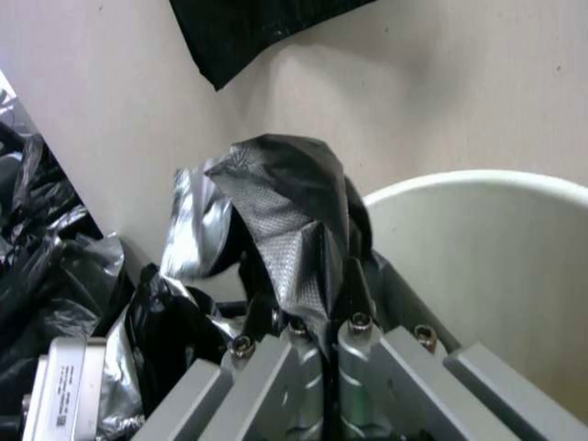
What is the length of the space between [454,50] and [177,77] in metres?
0.365

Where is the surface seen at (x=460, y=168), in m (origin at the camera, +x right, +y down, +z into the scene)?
(0.222, -0.053, 0.389)

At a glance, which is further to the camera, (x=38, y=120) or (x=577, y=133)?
(x=38, y=120)

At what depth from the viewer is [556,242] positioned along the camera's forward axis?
0.738 ft

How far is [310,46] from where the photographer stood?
368 millimetres

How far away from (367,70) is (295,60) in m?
0.091

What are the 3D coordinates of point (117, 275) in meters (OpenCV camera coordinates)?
(-0.322, 0.075, 0.545)

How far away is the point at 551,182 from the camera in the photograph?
22.0 cm

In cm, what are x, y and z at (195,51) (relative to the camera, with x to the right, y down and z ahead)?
(-9.7, -12.7, 29.5)

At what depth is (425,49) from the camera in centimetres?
33.7

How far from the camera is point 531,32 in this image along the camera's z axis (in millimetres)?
305

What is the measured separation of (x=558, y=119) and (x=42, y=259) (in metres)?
0.728

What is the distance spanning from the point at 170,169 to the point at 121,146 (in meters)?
0.095

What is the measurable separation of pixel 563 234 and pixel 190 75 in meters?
0.440

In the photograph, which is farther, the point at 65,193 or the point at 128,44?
the point at 65,193

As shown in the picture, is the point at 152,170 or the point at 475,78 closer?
the point at 475,78

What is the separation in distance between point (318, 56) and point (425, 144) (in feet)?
0.538

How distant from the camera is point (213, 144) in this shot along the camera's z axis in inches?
18.58

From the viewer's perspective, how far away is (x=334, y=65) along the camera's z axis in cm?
37.1

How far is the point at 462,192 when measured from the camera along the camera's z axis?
10.78 inches

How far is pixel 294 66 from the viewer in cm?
38.4
